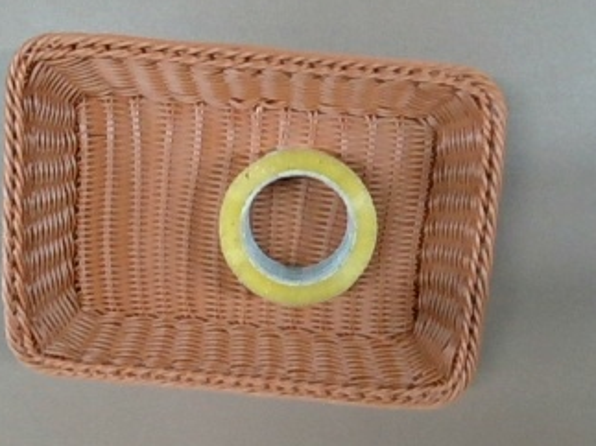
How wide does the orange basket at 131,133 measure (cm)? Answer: ~24.3 centimeters
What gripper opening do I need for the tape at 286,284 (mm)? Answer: ~111 millimeters
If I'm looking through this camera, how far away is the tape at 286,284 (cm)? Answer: ~51.7 centimeters
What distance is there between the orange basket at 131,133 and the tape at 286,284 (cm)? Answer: ~16.8 centimeters
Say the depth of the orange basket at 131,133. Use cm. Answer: ~55.0 centimeters
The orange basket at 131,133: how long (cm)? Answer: ~34.4 centimeters
